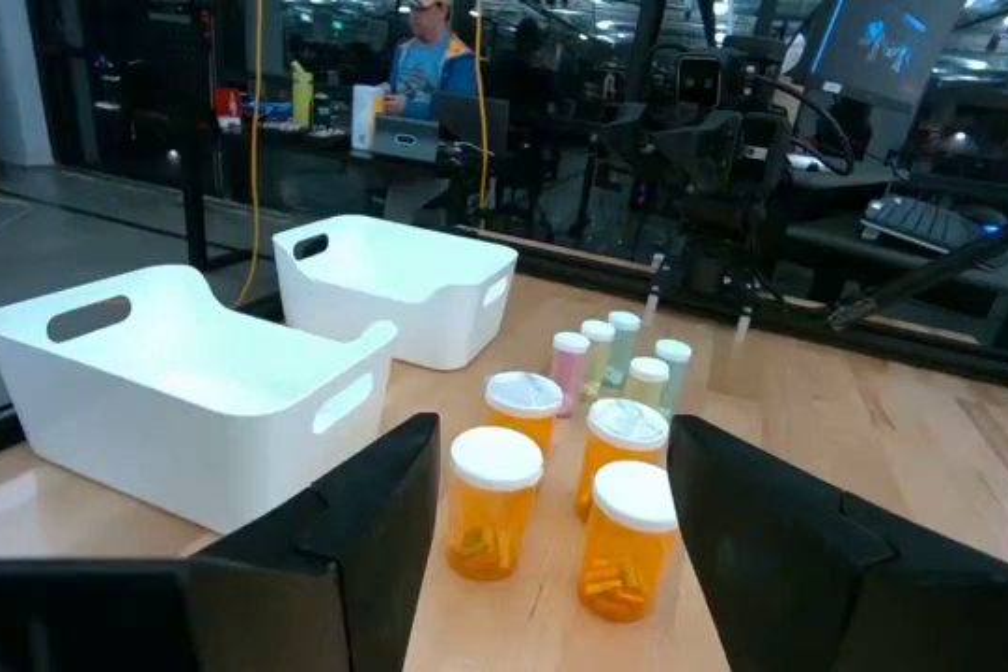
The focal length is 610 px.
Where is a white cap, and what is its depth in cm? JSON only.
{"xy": [497, 456], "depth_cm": 30.0}
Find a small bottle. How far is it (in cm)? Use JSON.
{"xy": [572, 344], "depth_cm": 45.2}
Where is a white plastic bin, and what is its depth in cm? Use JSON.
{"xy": [198, 404], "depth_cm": 28.2}
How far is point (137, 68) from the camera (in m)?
2.445
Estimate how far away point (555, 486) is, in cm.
39.2
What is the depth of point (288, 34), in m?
3.401
